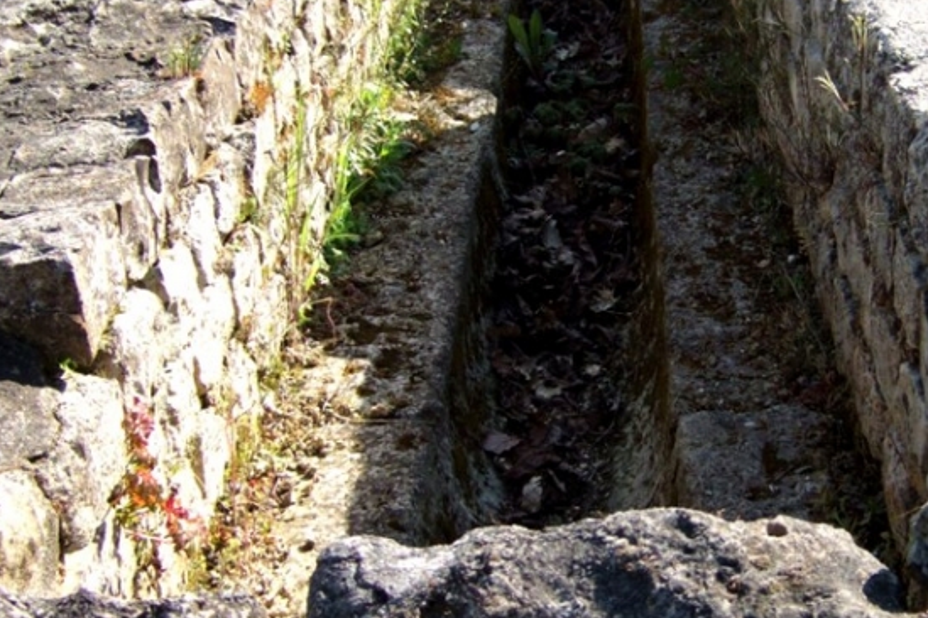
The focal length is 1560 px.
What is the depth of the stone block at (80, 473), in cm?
301.2
